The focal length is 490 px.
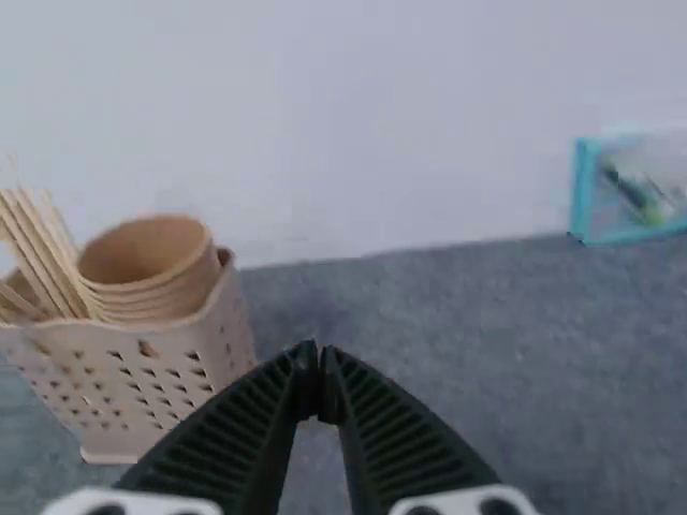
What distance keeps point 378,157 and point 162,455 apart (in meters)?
0.46

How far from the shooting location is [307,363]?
0.12 meters

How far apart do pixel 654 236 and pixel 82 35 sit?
22.64 inches

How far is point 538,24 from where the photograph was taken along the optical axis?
17.41 inches

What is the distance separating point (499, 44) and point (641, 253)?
0.804 feet

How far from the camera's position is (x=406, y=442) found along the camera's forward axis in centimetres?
8.9

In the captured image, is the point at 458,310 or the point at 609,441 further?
the point at 458,310

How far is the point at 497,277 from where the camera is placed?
18.96 inches

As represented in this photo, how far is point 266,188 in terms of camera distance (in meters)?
0.53

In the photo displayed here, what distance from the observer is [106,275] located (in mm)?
312

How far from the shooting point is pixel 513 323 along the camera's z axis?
1.430 ft

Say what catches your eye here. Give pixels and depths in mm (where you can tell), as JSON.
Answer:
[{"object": "chopsticks", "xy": [38, 258]}, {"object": "teal-edged clear box", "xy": [632, 193]}, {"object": "basket", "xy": [129, 392], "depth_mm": 321}, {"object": "cups", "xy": [147, 264], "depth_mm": 335}]

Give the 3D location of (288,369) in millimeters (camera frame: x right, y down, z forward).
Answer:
(-12, 28, 116)

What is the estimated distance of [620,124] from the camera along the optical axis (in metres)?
0.52

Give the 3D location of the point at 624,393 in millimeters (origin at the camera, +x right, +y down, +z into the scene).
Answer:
(206, 101, 354)

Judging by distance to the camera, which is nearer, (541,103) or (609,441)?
(609,441)

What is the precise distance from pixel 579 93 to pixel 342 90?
236 mm
